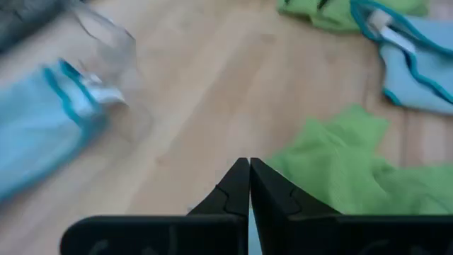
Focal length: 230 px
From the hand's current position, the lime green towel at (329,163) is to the right.
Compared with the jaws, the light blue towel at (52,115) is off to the left.
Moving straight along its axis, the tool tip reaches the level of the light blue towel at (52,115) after 14 cm.
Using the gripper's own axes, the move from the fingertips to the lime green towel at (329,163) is 8 cm to the right, 4 cm down and 8 cm forward.
